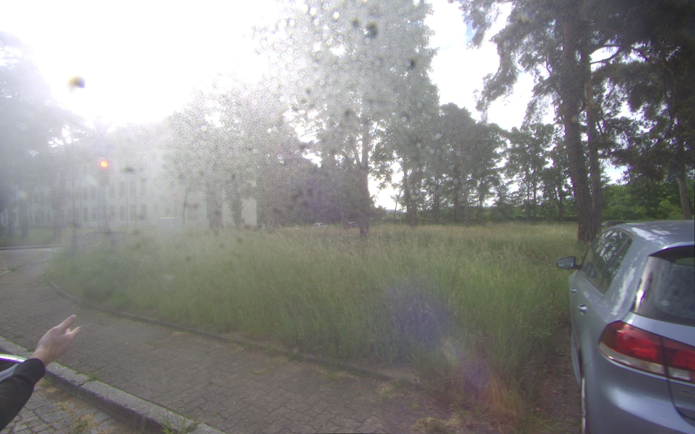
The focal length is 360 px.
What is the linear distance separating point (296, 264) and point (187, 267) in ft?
7.51

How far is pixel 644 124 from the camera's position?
9319mm

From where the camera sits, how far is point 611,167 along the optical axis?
9.67 meters

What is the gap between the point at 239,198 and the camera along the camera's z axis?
27.7 m

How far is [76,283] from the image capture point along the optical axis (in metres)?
6.98

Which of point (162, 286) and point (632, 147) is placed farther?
point (632, 147)

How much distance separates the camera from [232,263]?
220 inches

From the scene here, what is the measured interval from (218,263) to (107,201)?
63.4 metres

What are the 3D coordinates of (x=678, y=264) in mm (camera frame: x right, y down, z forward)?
(1725, 208, 1852)

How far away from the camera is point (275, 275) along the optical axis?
5.09m

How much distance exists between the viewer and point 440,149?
4893cm

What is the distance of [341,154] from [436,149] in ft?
104

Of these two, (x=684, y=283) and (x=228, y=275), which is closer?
(x=684, y=283)

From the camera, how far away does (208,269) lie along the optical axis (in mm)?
5641

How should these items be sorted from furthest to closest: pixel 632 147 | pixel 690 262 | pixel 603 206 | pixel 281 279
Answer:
pixel 603 206 > pixel 632 147 > pixel 281 279 > pixel 690 262

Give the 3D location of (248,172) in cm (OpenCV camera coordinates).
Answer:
(-712, -352, 2546)

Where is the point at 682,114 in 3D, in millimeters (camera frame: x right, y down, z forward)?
(5820, -1831, 6185)

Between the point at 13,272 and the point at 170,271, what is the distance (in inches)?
340

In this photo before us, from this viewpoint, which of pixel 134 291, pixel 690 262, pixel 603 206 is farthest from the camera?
pixel 603 206

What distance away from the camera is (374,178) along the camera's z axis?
76.0 ft

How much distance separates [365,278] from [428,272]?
87cm

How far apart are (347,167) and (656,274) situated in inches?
740
